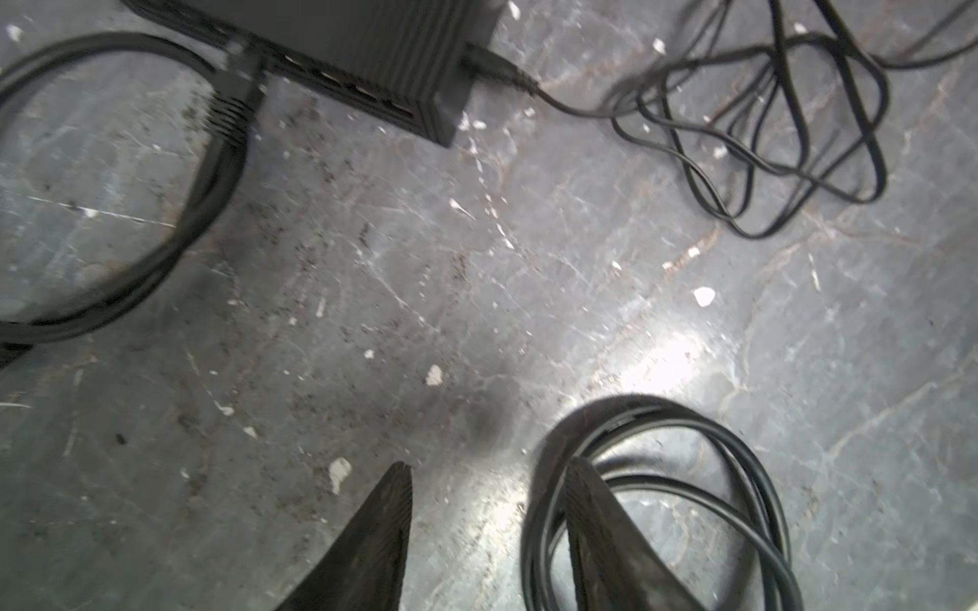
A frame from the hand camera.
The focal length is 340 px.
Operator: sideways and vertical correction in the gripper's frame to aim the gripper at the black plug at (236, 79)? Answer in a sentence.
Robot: Move the gripper 8.8 cm to the left and 9.5 cm up.
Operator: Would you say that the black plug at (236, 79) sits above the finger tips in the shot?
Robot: Yes.
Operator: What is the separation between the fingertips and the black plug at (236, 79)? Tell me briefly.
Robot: Looks like 15.3 cm.
